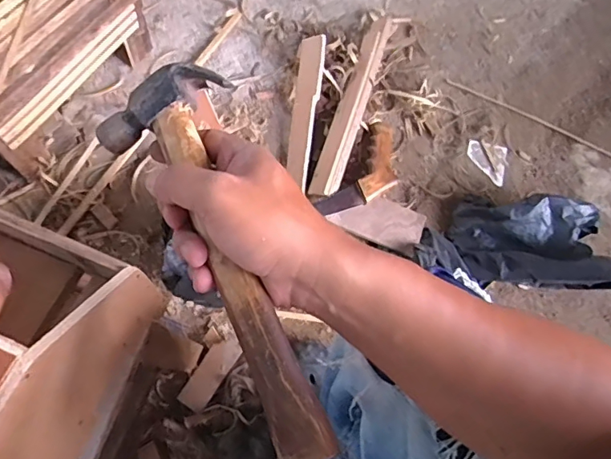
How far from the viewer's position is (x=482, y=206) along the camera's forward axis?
817mm

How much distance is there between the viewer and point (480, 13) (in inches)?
37.57

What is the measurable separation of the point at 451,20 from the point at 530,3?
0.174 meters

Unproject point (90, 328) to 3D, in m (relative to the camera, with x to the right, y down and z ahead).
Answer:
(-0.156, 0.072, 0.364)

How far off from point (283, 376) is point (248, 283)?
5.4cm

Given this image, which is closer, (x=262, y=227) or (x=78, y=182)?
(x=262, y=227)

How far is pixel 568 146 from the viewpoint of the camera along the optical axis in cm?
91.2

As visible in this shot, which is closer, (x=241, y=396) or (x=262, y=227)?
(x=262, y=227)

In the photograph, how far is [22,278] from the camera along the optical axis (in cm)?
45.8

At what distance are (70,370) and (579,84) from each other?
38.70 inches

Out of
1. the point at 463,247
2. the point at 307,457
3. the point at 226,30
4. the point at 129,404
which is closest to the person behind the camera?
the point at 307,457

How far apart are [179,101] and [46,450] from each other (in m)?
0.275

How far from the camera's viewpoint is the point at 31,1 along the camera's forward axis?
2.111ft

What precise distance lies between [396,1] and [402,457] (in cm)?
87.5

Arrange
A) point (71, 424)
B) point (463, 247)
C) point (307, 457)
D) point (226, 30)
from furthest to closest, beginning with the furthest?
point (226, 30) → point (463, 247) → point (71, 424) → point (307, 457)

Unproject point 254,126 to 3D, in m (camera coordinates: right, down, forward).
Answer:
(-0.090, -0.184, 0.885)

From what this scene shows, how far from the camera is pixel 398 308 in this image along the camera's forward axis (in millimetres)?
268

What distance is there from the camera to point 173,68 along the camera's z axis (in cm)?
30.8

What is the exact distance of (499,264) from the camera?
2.582 feet

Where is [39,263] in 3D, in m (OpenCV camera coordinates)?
(-0.245, 0.031, 0.464)

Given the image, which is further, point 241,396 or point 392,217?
point 392,217

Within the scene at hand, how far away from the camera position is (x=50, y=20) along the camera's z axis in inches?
26.99

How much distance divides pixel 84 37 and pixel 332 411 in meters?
0.660
